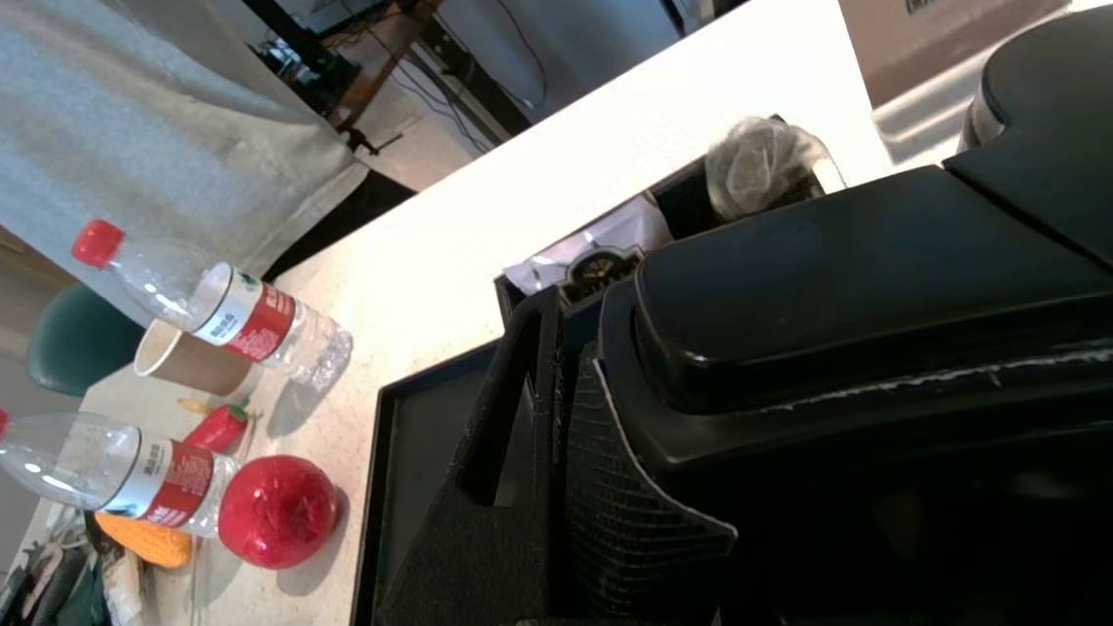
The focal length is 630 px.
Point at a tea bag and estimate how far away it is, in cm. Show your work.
Position in the image: (760, 165)
Opposite edges: (705, 179), (824, 145)
Apparent size = √((824 − 705)² + (179 − 145)²) = 124 px
Real size ≈ 5.2 cm
Distance from the camera = focal length × real size / apparent size = 630 × 5.2 / 124 = 26.4 cm
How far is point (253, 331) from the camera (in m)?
0.50
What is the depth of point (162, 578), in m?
0.57
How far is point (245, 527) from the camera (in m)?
0.42
